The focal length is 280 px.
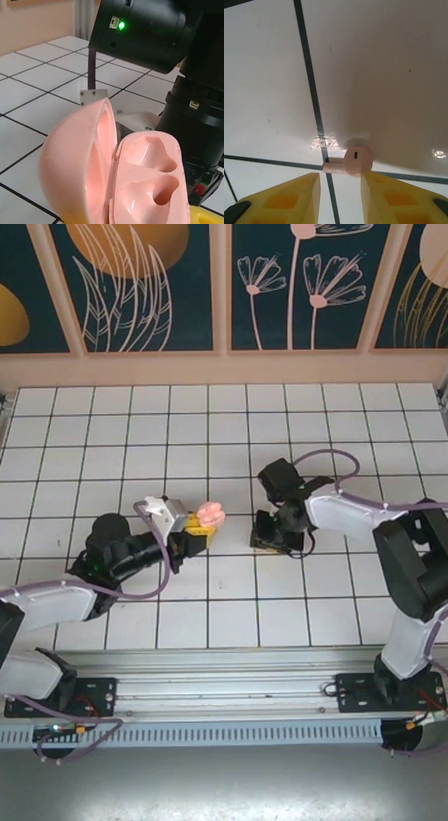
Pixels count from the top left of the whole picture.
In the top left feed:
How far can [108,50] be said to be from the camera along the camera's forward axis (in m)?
0.183

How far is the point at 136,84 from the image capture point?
58.4 cm

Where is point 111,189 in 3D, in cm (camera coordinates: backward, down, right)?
(-7.8, 2.1, 0.0)

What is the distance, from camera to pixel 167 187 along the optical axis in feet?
0.261

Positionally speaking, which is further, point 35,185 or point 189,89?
point 35,185

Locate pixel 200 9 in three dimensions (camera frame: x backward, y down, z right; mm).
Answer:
(-170, -63, 55)

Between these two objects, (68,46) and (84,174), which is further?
(68,46)

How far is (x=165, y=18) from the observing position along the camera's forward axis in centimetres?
16.9

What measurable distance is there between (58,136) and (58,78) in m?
0.526

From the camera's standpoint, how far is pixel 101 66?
653 mm

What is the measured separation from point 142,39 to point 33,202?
22.4cm

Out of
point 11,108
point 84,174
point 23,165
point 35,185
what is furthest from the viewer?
point 11,108

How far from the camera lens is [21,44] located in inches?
27.81

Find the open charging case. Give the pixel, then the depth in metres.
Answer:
[145, 198], 0.078 metres

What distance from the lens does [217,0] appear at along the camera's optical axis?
163 mm

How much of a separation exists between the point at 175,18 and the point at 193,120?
0.233 ft

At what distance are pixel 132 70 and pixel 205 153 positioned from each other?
459mm

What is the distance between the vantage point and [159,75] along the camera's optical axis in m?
0.633
